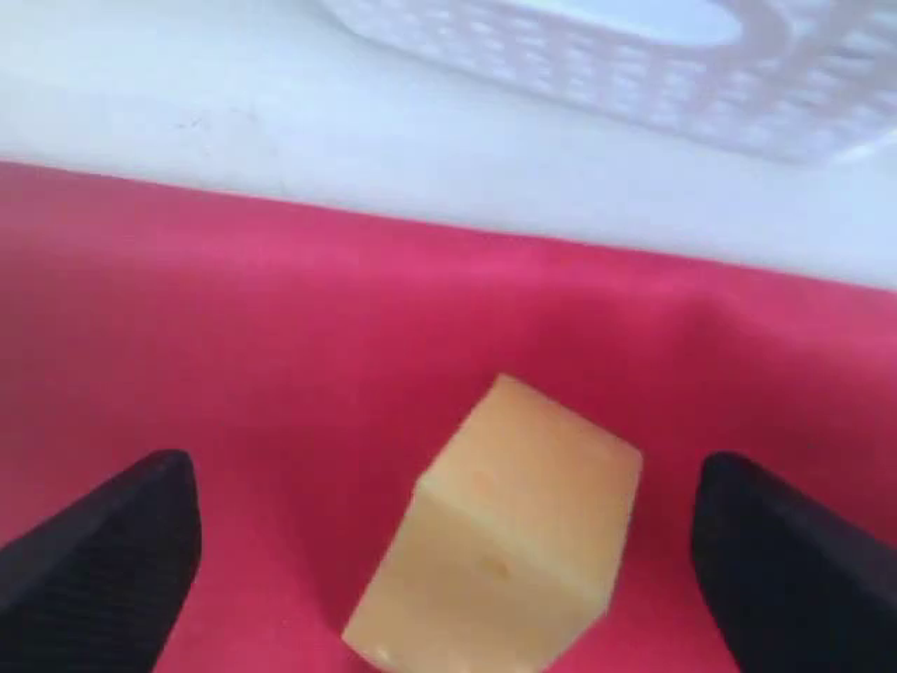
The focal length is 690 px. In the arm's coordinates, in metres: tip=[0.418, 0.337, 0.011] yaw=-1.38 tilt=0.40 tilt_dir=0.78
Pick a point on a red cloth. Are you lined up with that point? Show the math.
Red cloth: at (297, 344)
Where the gripper would land: (454, 503)
Offset right in the image ≈ -0.040 m
Offset up in the image ≈ 0.024 m
Image right, in the arm's axes = (cos(yaw), sin(yaw)) = (cos(-1.38), sin(-1.38)) = (0.190, -0.982)
Image up, in the arm's axes = (-sin(yaw), cos(yaw)) = (0.982, 0.190)
Move = offset right × image right + offset up × image up = -0.040 × (0.190, -0.982) + 0.024 × (0.982, 0.190) = (0.016, 0.044) m
Goal = tip + move = (0.418, 0.337) + (0.016, 0.044) = (0.434, 0.381) m
Distance to move = √(0.016² + 0.044²) = 0.047 m
Lined up (within 0.02 m)? 0.047 ≥ 0.02, so no
